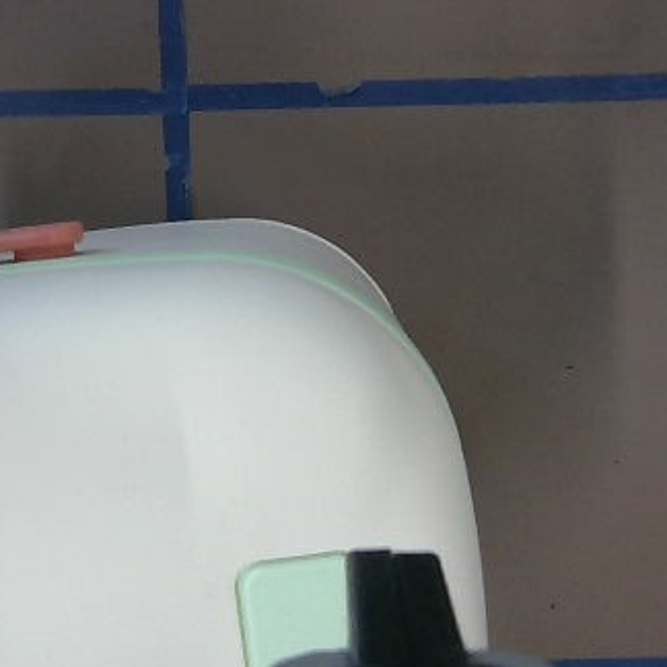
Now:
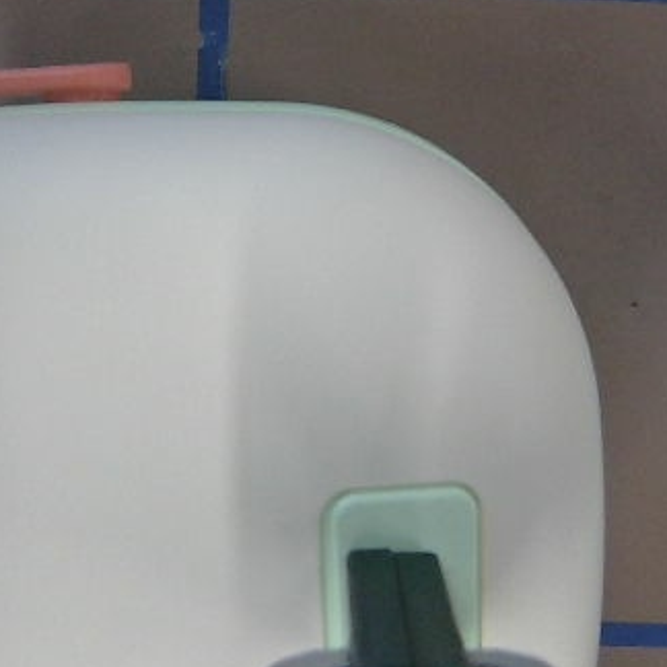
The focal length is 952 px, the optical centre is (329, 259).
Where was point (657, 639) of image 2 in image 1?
out of view
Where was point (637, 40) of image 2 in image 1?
[549, 136]
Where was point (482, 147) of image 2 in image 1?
[420, 238]
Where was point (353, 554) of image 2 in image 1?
moved
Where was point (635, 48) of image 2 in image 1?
[548, 143]
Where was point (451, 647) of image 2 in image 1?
on the gripper
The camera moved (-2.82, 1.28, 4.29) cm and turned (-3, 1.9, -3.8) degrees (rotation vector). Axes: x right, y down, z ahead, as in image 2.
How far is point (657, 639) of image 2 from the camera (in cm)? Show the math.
In image 1: out of view, so can't triangulate
Estimated depth ≈ 36.2 cm
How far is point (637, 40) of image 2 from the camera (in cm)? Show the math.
In image 1: (549, 136)
Lens distortion: small
With the camera's turn undone = (549, 136) rotated by (3, -1.9, 3.8) degrees = (527, 100)
Disparity in x = 527 − 637 = -110 px
Pixels from centre = 527 − 329 = 198 px
Depth = (focal length × move right − pixels from centre × move ahead) ÷ disparity = (952 × (-2.82) − 198 × 4.29) ÷ (-110) = (-2684.64 − 849.42) ÷ (-110) = -3534.06 ÷ (-110) = 32.1 cm
